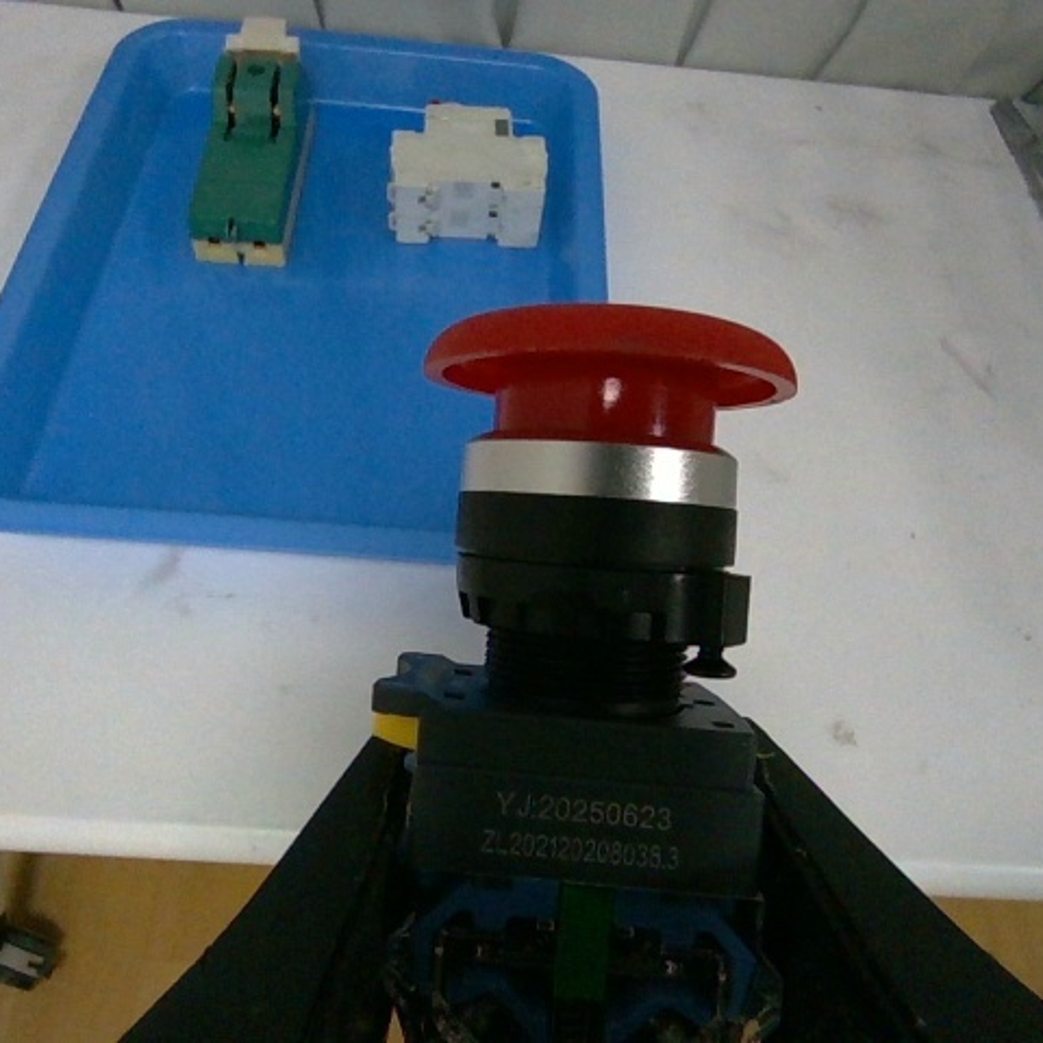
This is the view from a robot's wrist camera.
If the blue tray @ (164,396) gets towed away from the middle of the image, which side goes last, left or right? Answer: right
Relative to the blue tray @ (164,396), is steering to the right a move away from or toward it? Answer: away from
